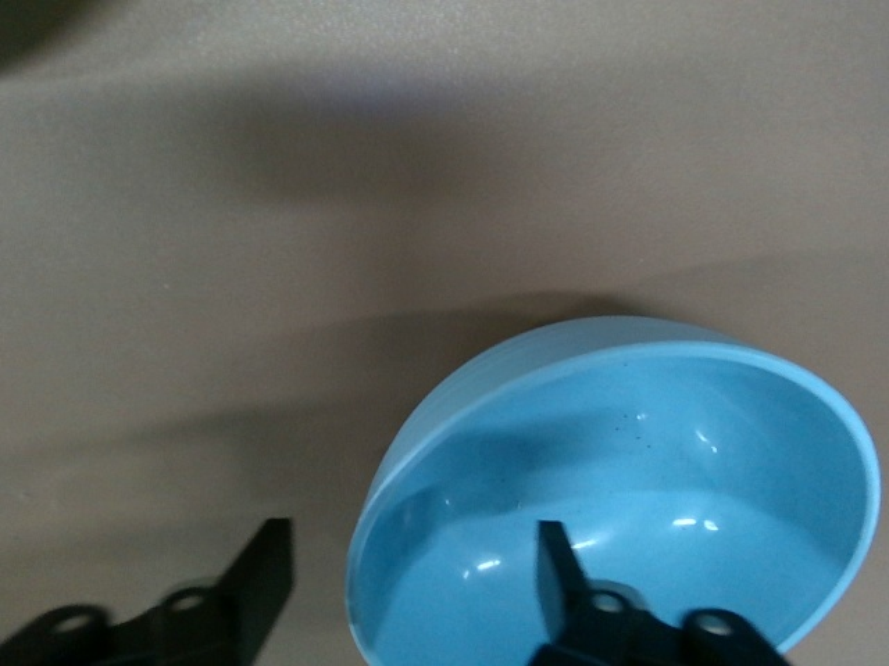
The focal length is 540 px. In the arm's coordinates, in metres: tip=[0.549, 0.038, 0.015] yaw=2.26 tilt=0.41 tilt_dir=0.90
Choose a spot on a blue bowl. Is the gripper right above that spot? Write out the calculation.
Blue bowl: pixel (709, 475)
Where the gripper would land: (415, 542)
Offset right in the picture ≈ 0.095 m
Offset up in the picture ≈ 0.011 m
Picture right, in the arm's axes = (cos(yaw), sin(yaw)) = (cos(2.26), sin(2.26)) = (-0.636, 0.772)
Picture up, in the arm's axes = (-sin(yaw), cos(yaw)) = (-0.772, -0.636)
Move = offset right × picture right + offset up × picture up = 0.095 × (-0.636, 0.772) + 0.011 × (-0.772, -0.636) = (-0.069, 0.066) m
Goal = tip + move = (0.549, 0.038) + (-0.069, 0.066) = (0.480, 0.104) m
Distance to move = √((-0.069)² + 0.066²) = 0.095 m
Lined up (within 0.02 m)? 0.095 ≥ 0.02, so no
